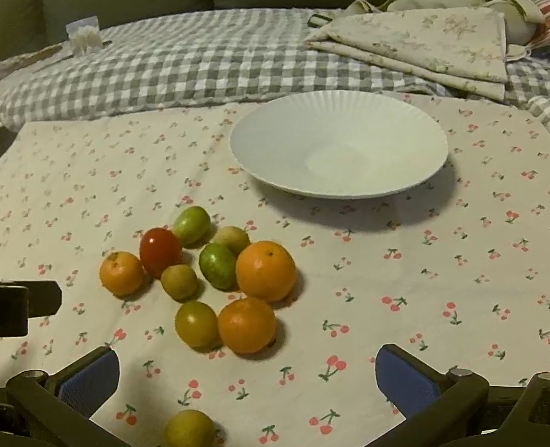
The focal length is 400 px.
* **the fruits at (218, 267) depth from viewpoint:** 28 cm
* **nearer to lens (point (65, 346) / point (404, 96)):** point (65, 346)
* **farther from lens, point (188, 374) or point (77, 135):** point (77, 135)
